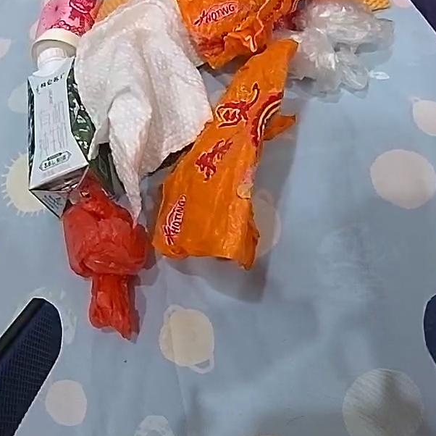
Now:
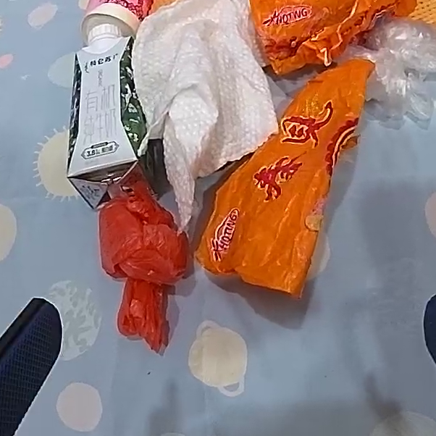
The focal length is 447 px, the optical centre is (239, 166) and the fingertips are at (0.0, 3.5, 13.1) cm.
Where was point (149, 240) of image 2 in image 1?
[105, 234]
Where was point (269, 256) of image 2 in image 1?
[209, 228]
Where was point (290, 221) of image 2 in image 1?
[224, 194]
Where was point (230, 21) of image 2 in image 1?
[160, 26]
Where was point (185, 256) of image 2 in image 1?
[141, 246]
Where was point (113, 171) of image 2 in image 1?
[69, 178]
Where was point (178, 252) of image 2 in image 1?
[132, 241]
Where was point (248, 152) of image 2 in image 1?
[188, 142]
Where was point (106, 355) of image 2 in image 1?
[84, 350]
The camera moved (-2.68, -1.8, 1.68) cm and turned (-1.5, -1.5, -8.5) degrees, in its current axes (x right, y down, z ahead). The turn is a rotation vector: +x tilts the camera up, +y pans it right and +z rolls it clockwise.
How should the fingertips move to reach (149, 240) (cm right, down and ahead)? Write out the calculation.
Match in image 1: (105, 234)
Lens distortion: too large to triangulate
Estimated depth ≈ 23.0 cm
Right of the camera = (x − centre x) × depth ÷ focal length = (149 − 239) × 23.0 ÷ 447 = -4.6 cm
Down from the camera = (y − centre y) × depth ÷ focal length = (240 − 166) × 23.0 ÷ 447 = 3.8 cm
Offset = (right, down, depth) − fingertips = (-4.6, 3.8, 23.0) − (0.0, 3.5, 13.1) = (-4.6, 0.3, 9.9) cm
Would the fingertips close on that exact spot? no
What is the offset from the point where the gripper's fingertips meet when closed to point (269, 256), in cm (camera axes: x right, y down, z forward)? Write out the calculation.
Match in image 1: (209, 228)
Lens distortion: small
Corrected for the turn = (209, 228) rotated by (1.5, 1.5, 8.5) degrees = (213, 212)
Shift in x = 213 − 269 = -56 px
Pixels from centre = 213 − 239 = -26 px
Depth = (focal length × move right − pixels from centre × move ahead) ÷ shift = (447 × (-2.68) − (-26) × 1.68) ÷ (-56) = (-1197.96 − (-43.68)) ÷ (-56) = -1154.28 ÷ (-56) = 20.6 cm
Right of the camera = (x − centre x) × depth ÷ focal length = (269 − 239) × 20.6 ÷ 447 = 1.4 cm
Down from the camera = (y − centre y) × depth ÷ focal length = (256 − 166) × 20.6 ÷ 447 = 4.1 cm
Offset = (right, down, depth) − fingertips = (1.4, 4.1, 20.6) − (0.0, 3.5, 13.1) = (1.4, 0.6, 7.5) cm
Would the fingertips close on that exact spot? no
